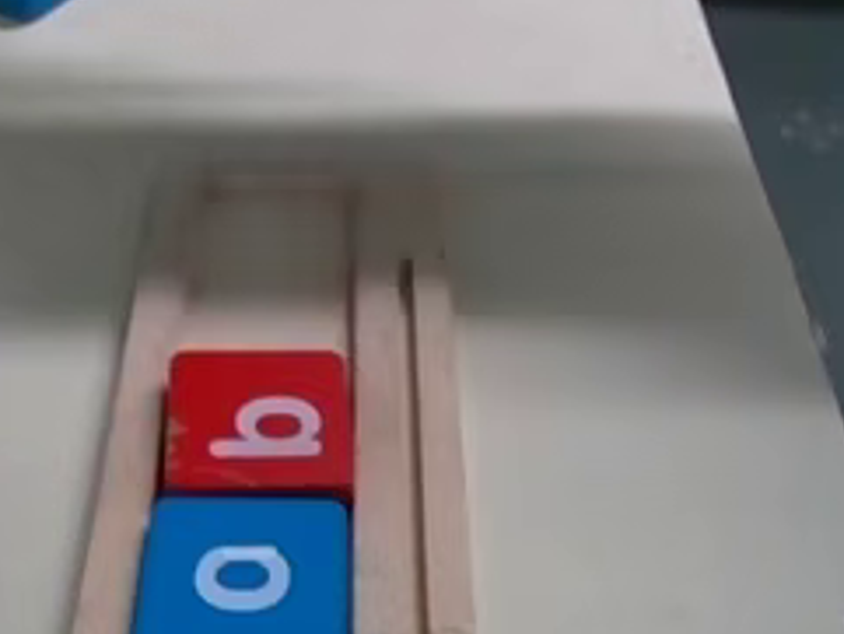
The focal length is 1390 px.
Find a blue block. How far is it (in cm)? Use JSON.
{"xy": [243, 576], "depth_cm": 20.9}
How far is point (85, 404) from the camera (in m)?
0.249
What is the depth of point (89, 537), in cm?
22.6
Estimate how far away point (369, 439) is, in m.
0.238
